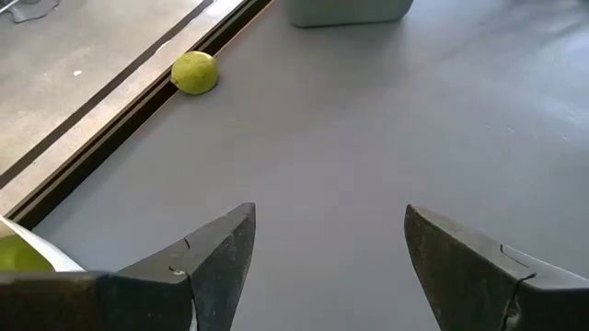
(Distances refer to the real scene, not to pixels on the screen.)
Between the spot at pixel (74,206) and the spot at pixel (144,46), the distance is 197.4 centimeters.
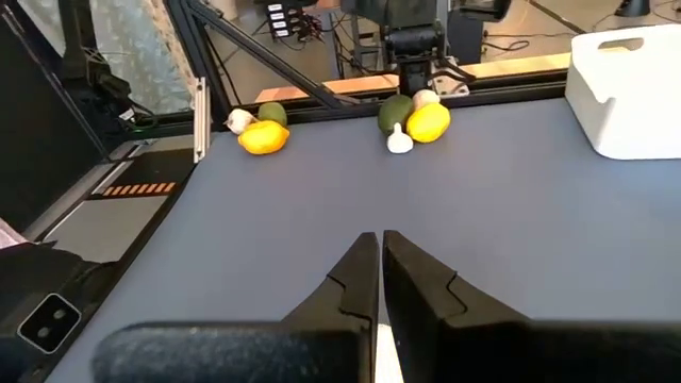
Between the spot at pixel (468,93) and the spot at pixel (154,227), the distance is 53.2 centimeters.
